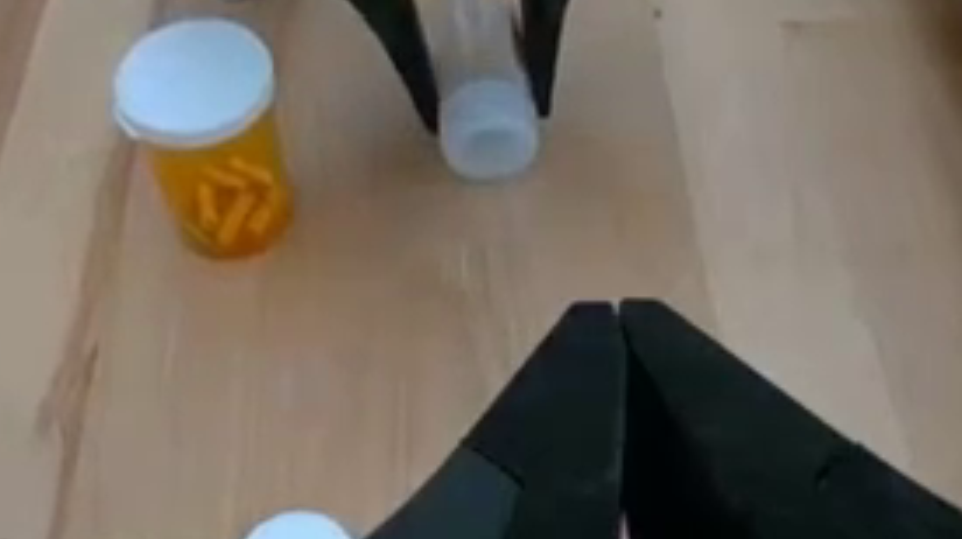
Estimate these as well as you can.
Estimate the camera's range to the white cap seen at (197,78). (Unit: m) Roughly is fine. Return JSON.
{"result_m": 0.32}
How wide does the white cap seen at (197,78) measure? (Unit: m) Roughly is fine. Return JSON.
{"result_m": 0.05}
